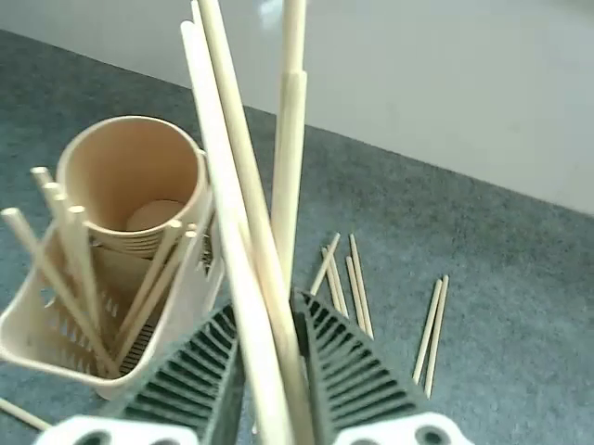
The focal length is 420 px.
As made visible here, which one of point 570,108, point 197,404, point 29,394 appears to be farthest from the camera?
point 570,108

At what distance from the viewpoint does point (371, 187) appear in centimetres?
47.7

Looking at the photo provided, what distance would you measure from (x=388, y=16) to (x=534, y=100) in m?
0.163

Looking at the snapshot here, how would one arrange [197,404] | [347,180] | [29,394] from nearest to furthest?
[197,404]
[29,394]
[347,180]

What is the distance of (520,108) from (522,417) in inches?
11.34

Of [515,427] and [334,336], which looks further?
[515,427]

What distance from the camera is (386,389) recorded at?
0.286 ft

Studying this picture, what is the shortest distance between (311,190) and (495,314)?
0.227 meters

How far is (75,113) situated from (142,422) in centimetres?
48.8

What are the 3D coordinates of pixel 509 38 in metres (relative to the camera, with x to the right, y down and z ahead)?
(0.169, -0.156, 0.354)

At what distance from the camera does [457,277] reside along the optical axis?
1.419ft

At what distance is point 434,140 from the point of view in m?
0.468

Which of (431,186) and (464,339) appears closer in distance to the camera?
(464,339)

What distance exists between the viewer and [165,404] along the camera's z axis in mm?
84

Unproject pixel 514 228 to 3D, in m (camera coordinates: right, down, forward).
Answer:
(0.233, 0.006, 0.474)

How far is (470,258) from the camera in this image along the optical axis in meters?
0.447

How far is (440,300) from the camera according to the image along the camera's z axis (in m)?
0.417

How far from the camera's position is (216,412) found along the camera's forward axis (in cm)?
8.4

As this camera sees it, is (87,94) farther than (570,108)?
Yes

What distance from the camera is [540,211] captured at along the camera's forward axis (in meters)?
0.491

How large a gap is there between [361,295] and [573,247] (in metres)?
0.257

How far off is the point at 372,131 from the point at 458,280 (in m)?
0.189

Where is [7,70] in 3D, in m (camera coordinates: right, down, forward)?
(-0.358, -0.182, 0.497)
